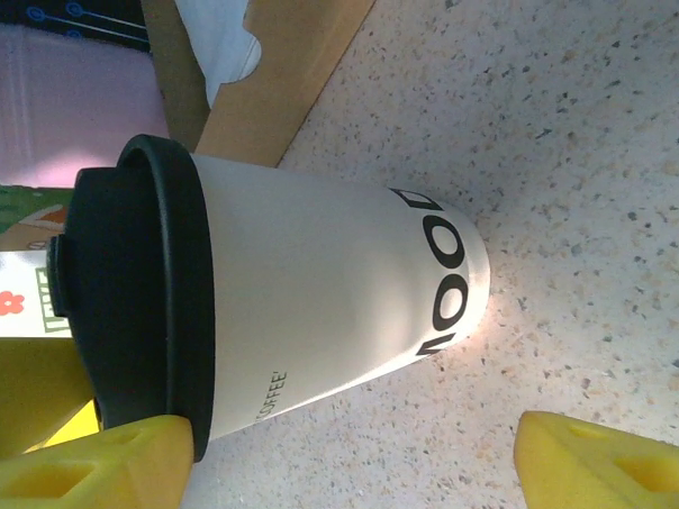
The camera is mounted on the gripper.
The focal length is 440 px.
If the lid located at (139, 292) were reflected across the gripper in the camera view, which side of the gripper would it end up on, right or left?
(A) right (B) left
(A)
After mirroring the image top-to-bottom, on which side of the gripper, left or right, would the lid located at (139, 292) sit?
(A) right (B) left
(B)
